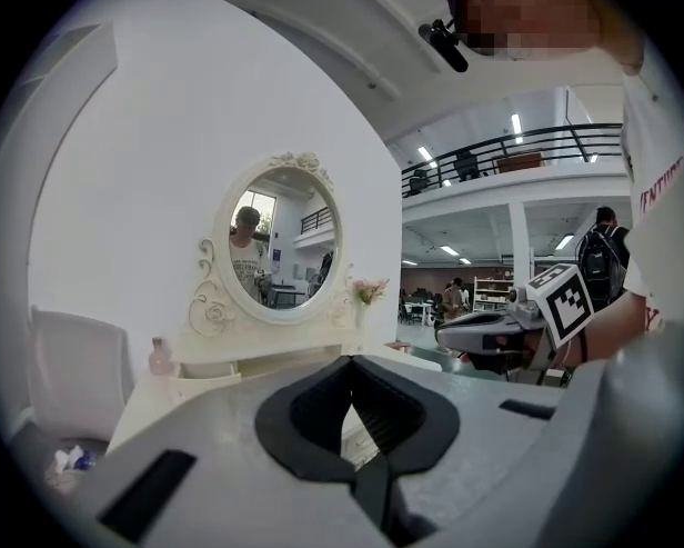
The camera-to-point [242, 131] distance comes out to 486 mm.
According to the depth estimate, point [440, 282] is 4912 mm from the camera.
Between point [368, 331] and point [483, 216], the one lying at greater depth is point [483, 216].
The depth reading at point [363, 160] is 898 mm.
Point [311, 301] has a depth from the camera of 716 mm.
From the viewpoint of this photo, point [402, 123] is 3208 mm away.
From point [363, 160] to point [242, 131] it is 675 mm.
